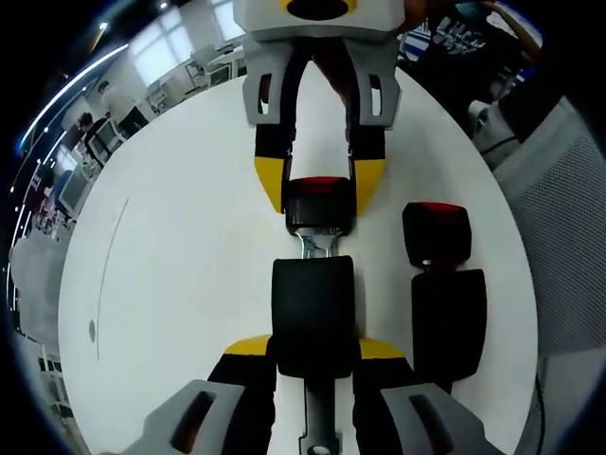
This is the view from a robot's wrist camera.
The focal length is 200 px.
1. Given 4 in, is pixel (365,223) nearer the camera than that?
no
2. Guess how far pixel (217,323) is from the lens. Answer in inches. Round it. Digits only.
5
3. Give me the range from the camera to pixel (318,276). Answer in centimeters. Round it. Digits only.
11
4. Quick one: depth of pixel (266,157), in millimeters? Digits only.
122
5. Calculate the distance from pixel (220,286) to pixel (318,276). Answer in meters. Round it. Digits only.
0.09
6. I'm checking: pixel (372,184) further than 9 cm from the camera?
yes
